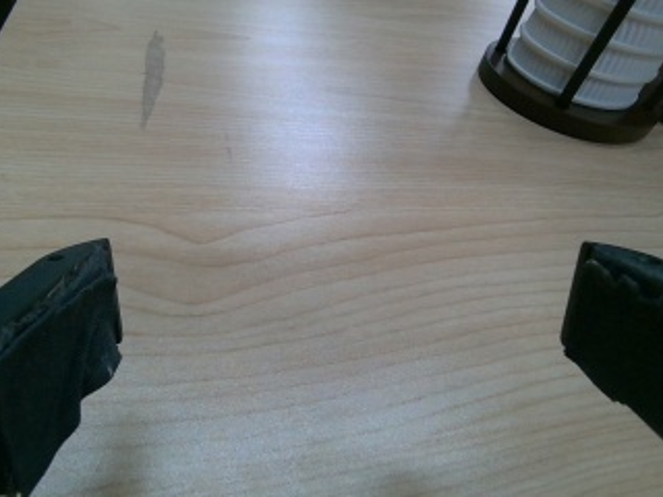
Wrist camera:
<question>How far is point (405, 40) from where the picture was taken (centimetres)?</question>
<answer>30.6 centimetres</answer>
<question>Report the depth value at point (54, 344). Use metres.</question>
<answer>0.062 metres</answer>
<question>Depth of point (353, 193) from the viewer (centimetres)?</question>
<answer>18.3 centimetres</answer>
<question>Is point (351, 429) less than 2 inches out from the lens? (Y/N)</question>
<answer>N</answer>
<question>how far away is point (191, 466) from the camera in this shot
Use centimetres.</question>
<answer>10.3 centimetres</answer>
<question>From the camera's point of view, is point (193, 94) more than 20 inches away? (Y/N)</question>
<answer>N</answer>
